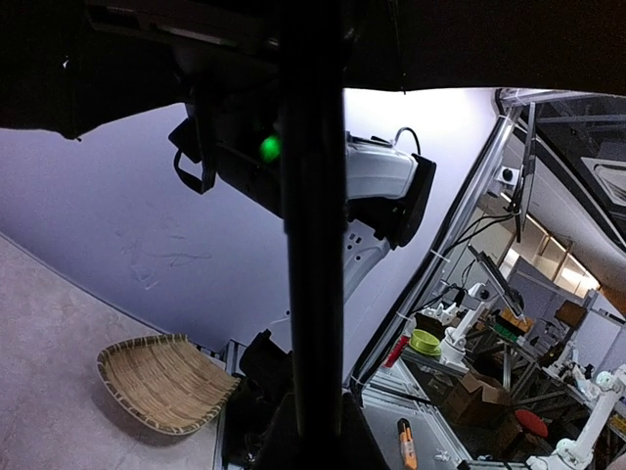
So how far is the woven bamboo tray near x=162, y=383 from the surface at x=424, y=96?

My estimate is 0.676 metres.

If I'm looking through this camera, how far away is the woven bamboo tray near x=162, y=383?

Somewhere near 0.435 metres.

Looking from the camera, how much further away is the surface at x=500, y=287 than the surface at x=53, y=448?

Close to 0.358 metres.

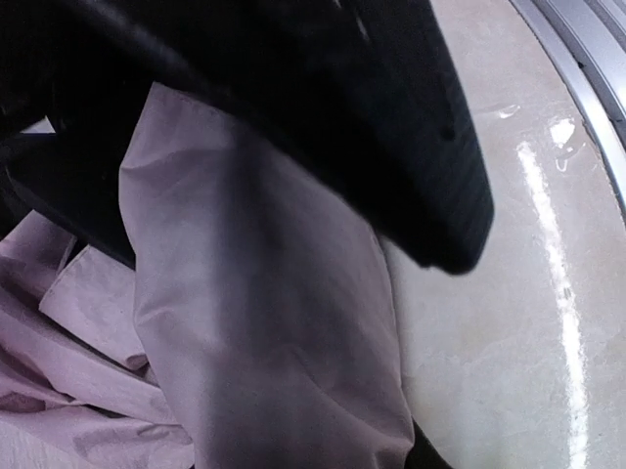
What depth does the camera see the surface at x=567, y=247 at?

It's 0.091 metres away.

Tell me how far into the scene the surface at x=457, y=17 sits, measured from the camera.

Maybe 0.134 metres.

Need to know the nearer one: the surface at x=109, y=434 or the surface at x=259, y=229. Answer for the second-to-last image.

Looks like the surface at x=109, y=434.

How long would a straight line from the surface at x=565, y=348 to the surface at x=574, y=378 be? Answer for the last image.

Around 0.010 metres, point to point.

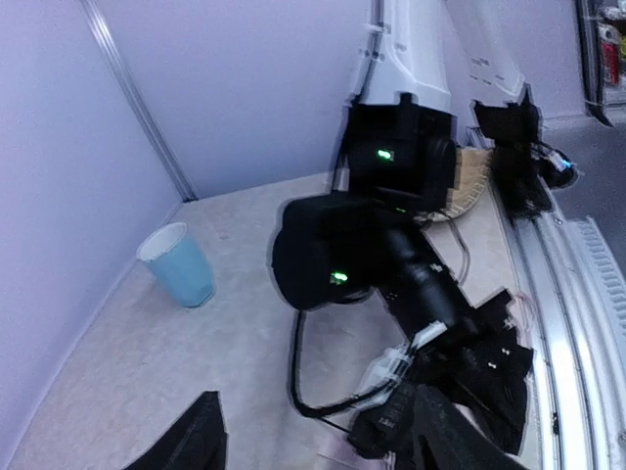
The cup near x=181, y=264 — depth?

0.444 metres.

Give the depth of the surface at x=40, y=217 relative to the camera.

0.520 metres from the camera.

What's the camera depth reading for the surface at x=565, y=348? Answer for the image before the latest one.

0.083 metres or so.

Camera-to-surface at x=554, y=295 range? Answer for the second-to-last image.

That's 0.089 metres.

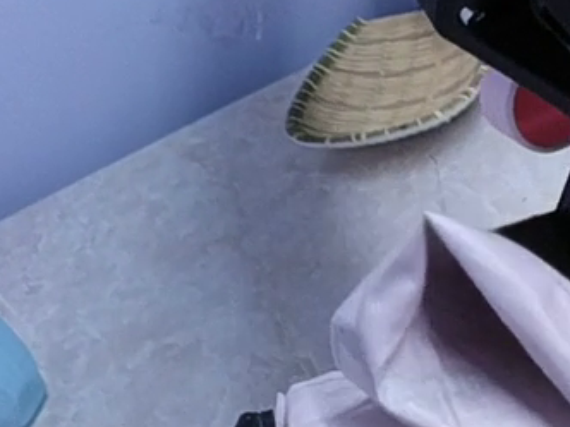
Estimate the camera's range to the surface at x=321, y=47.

0.701 metres or so.

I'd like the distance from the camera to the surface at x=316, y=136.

It's 0.460 metres away.

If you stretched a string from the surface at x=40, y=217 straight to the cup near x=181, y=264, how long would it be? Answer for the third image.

I'd say 0.362 metres.

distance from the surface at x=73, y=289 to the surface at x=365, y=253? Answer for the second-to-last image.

Somewhere around 0.626 metres.

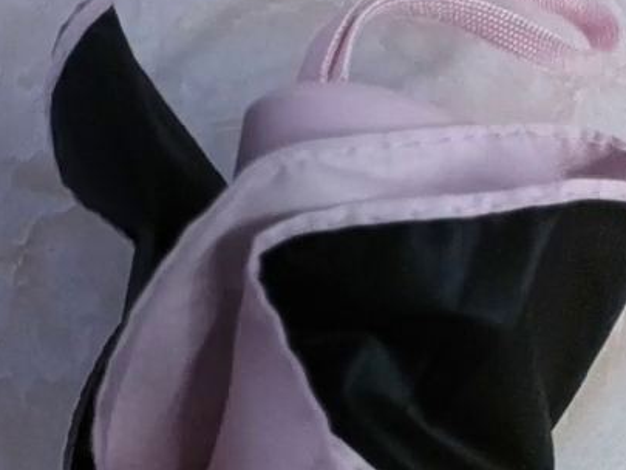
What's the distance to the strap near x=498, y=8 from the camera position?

Depth: 0.125 metres.

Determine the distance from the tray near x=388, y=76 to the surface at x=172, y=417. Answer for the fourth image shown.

It comes to 0.333 metres.

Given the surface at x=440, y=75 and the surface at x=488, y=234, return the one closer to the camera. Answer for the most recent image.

I'd say the surface at x=488, y=234.

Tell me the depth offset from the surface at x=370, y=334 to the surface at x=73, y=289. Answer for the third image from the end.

0.213 metres farther.

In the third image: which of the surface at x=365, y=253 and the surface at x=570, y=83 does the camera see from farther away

The farther one is the surface at x=570, y=83.

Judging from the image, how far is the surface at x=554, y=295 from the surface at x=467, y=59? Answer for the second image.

Looks like 0.101 metres.

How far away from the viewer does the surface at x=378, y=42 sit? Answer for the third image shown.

About 0.221 metres from the camera.

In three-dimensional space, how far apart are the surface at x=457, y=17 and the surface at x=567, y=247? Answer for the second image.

About 0.118 metres.

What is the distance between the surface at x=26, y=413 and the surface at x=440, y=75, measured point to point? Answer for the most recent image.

Just about 0.133 metres.

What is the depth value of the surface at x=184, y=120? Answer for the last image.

Looks like 0.130 metres.

